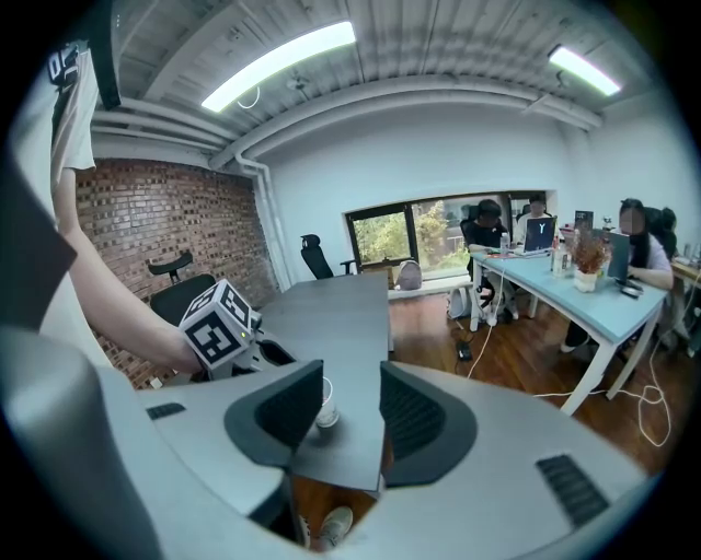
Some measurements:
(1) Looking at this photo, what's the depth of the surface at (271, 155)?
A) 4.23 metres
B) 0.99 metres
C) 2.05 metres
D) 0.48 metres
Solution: C)
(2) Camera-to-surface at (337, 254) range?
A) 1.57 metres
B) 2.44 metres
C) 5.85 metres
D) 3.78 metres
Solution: B)
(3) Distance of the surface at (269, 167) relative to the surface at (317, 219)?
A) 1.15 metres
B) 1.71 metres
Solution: A)
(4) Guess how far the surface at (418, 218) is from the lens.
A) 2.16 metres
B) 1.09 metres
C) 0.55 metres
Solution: A)
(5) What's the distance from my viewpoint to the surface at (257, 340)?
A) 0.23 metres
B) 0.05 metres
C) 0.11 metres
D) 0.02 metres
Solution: A)
